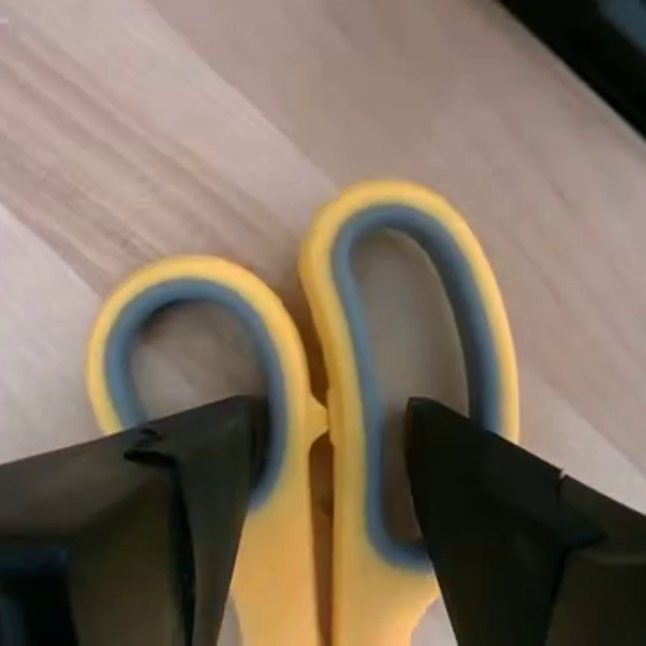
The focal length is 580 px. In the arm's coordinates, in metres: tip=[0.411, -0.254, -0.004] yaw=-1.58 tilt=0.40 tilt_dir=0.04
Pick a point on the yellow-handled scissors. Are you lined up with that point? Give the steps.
Yellow-handled scissors: pixel (359, 341)
Where the gripper would land: (312, 430)
Gap right in the picture ~ 0.008 m
Gap up in the picture ~ 0.016 m
Picture right, in the arm's axes = (cos(yaw), sin(yaw)) = (cos(-1.58), sin(-1.58)) = (-0.009, -1.000)
Picture up, in the arm's axes = (-sin(yaw), cos(yaw)) = (1.000, -0.009)
Move = gap right * picture right + gap up * picture up = 0.008 * (-0.009, -1.000) + 0.016 * (1.000, -0.009) = (0.016, -0.008) m
New position = tip + move = (0.411, -0.254) + (0.016, -0.008) = (0.427, -0.262) m
Length of the move = sqrt(0.016**2 + (-0.008)**2) = 0.018 m
Lined up (within 0.02 m)? 0.018 < 0.02, so yes
